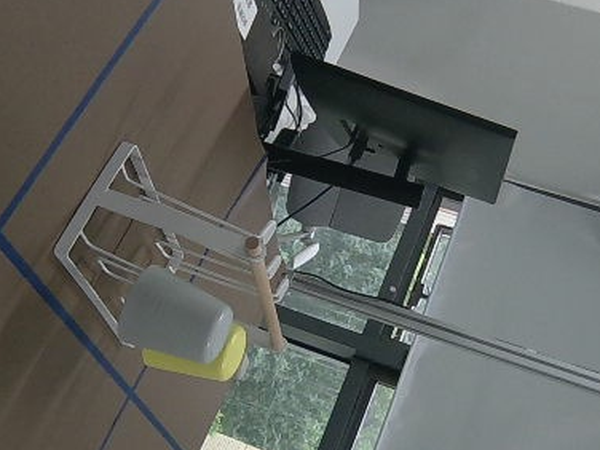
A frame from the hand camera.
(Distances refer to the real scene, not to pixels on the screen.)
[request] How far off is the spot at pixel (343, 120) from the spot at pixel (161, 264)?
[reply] roughly 42.0 centimetres
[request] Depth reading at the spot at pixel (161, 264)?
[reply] roughly 89.1 centimetres
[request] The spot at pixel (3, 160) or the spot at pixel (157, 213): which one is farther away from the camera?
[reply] the spot at pixel (157, 213)
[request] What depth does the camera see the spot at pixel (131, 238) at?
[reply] roughly 80.2 centimetres
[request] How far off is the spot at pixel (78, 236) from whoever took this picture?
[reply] roughly 69.5 centimetres
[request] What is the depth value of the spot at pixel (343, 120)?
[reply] roughly 116.9 centimetres
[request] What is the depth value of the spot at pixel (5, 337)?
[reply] roughly 63.6 centimetres
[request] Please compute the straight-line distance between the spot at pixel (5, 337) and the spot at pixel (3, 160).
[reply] roughly 16.2 centimetres
